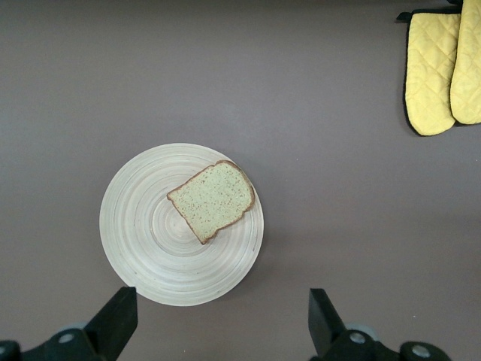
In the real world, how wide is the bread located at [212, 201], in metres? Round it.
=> 0.14 metres
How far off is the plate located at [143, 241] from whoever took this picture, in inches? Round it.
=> 22 inches
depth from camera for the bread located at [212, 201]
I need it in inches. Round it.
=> 21 inches
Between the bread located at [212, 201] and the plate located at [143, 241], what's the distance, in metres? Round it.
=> 0.16 metres
